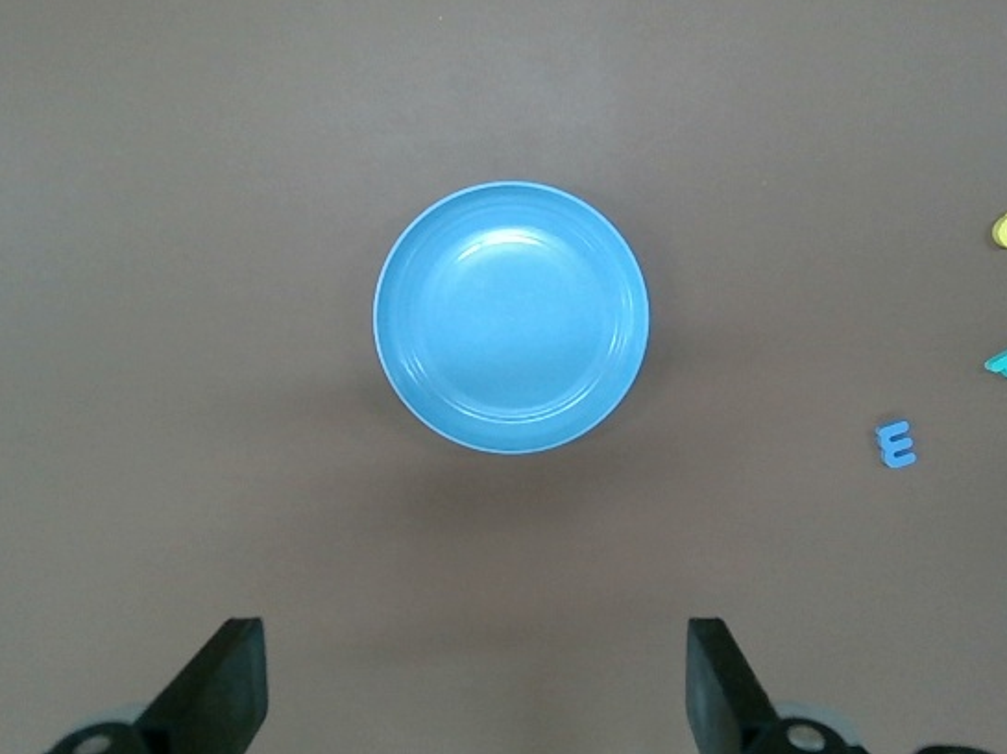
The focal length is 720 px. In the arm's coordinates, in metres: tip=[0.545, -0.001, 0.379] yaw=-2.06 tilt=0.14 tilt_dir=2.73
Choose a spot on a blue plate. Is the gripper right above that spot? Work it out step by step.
Blue plate: pixel (510, 304)
Going straight down, the gripper lands at: (503, 331)
Offset right in the picture ≈ 0.007 m
Offset up in the picture ≈ 0.022 m
Picture right, in the arm's axes = (cos(yaw), sin(yaw)) = (cos(-2.06), sin(-2.06)) = (-0.470, -0.883)
Picture up, in the arm's axes = (-sin(yaw), cos(yaw)) = (0.883, -0.470)
Move = offset right × picture right + offset up × picture up = 0.007 × (-0.470, -0.883) + 0.022 × (0.883, -0.470) = (0.016, -0.017) m
Target = tip + move = (0.545, -0.001) + (0.016, -0.017) = (0.561, -0.018) m
Length of the move = √(0.016² + (-0.017)²) = 0.023 m
Lined up (within 0.02 m)? 0.023 ≥ 0.02, so no
